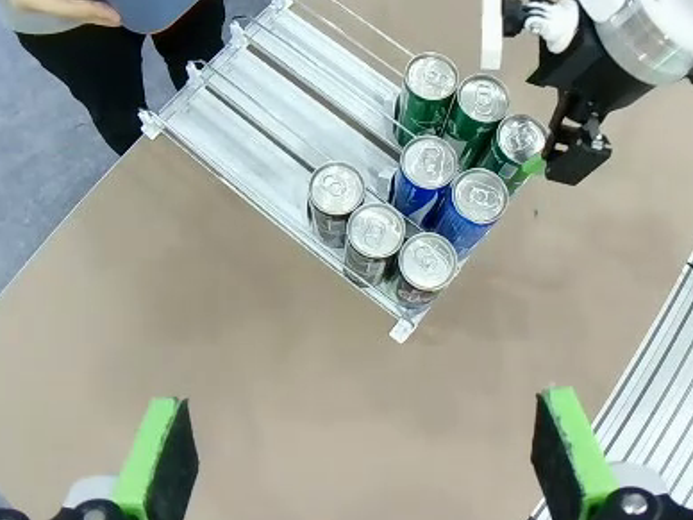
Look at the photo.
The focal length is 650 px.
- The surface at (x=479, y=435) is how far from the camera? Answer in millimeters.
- It's roughly 644 mm from the lens.
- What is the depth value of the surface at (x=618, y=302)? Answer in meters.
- Maybe 0.681 m.
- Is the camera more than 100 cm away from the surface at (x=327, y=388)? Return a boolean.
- false
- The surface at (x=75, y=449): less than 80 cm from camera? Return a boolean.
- true
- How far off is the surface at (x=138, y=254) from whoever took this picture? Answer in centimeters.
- Roughly 67.7 cm.
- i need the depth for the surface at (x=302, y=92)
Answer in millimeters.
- Approximately 721 mm.
